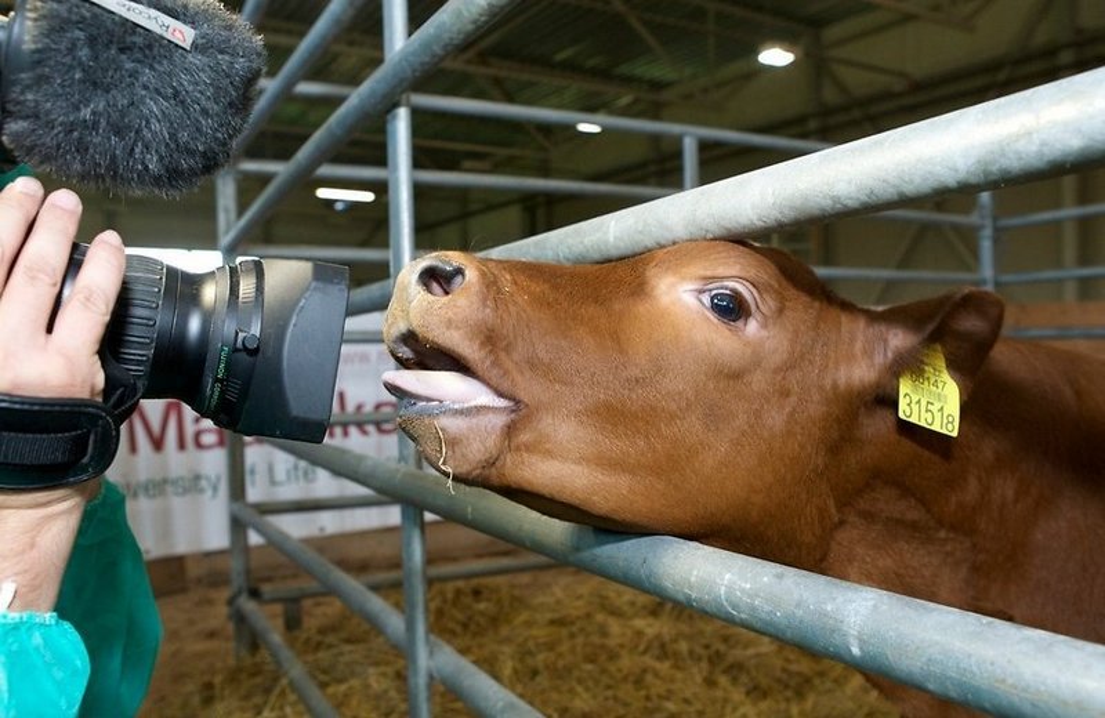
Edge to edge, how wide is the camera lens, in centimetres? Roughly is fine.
~12 cm
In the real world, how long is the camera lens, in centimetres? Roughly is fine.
~20 cm
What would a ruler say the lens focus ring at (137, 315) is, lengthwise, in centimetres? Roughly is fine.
~8 cm
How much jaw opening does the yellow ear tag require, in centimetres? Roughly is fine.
~5 cm
